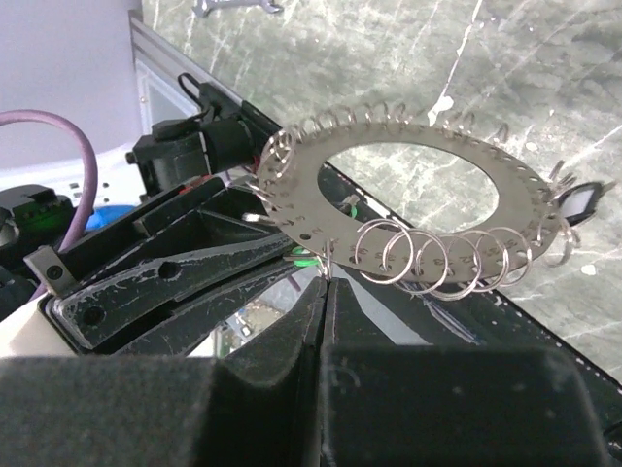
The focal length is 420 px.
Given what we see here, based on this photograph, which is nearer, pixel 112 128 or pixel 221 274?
pixel 221 274

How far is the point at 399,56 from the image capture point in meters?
0.359

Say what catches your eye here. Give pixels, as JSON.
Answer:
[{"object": "small split rings", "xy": [416, 257]}]

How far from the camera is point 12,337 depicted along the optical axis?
6.98 inches

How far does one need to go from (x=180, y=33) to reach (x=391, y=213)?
1.308 ft

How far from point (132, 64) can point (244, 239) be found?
641 mm

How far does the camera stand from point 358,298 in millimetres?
533

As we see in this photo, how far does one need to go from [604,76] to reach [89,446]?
0.324m

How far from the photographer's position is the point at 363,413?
1.19 inches

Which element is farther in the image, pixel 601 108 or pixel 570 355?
pixel 570 355

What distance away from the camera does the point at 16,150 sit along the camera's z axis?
2.194 feet

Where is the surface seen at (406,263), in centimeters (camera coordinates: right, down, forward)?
(3.6, 1.1, 15.5)

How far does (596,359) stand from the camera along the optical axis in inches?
13.11

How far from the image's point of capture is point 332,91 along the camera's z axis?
43.1 centimetres

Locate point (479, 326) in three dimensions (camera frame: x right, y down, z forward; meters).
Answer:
(0.169, 0.093, 0.410)

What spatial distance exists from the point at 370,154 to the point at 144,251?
281 mm

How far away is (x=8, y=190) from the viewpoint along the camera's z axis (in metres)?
0.313

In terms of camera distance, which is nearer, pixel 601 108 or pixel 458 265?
pixel 458 265
